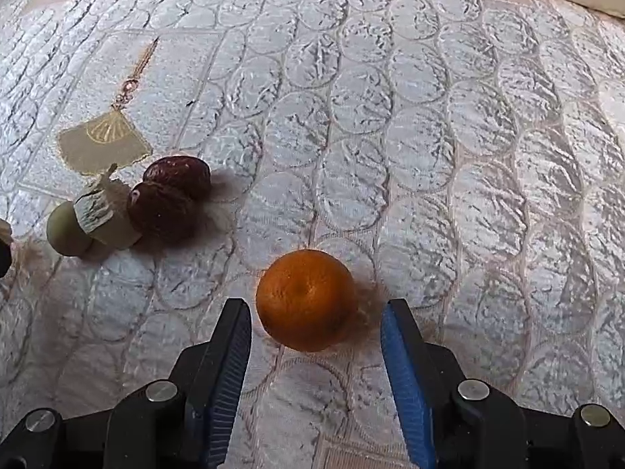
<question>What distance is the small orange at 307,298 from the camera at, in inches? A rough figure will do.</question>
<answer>5 inches</answer>
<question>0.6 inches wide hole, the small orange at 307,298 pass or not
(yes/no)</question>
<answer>no</answer>
